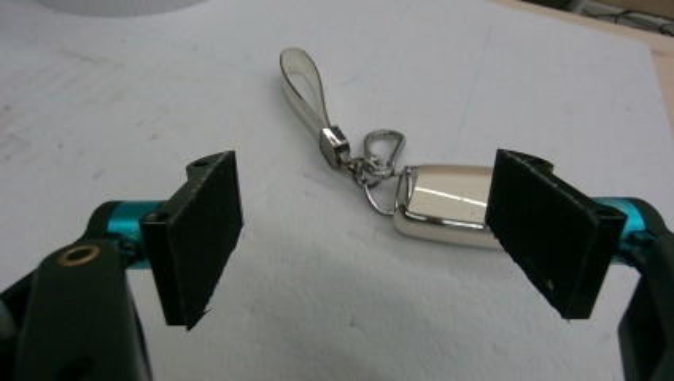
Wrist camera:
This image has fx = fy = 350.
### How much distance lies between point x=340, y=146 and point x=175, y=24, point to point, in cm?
18.0 cm.

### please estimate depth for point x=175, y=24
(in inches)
9.9 in.

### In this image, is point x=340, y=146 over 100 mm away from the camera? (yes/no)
Yes.

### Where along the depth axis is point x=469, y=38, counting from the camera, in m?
0.268 m.

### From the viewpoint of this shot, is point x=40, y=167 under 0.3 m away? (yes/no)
Yes.

